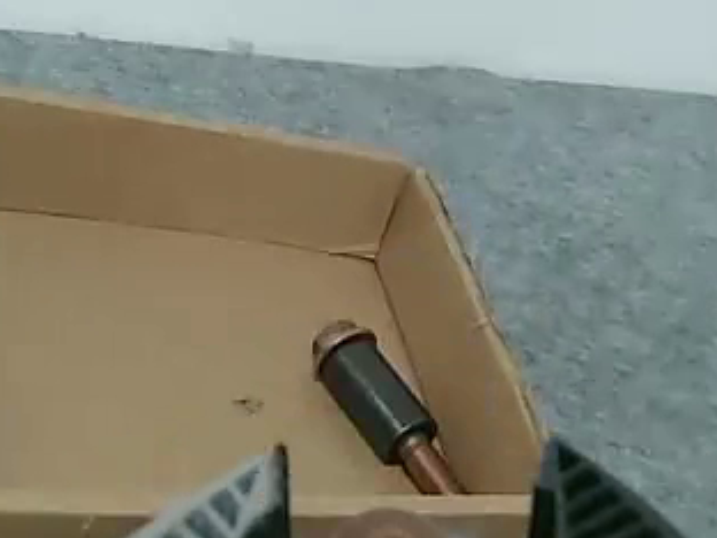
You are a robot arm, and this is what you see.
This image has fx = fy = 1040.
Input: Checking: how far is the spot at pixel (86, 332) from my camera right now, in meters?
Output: 0.344 m.
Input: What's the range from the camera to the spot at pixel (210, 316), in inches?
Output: 14.5 in.
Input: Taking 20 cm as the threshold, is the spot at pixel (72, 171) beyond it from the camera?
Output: Yes.
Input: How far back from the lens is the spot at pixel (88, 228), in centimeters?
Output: 38.3 cm.
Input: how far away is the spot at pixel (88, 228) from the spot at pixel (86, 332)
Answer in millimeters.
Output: 53 mm.
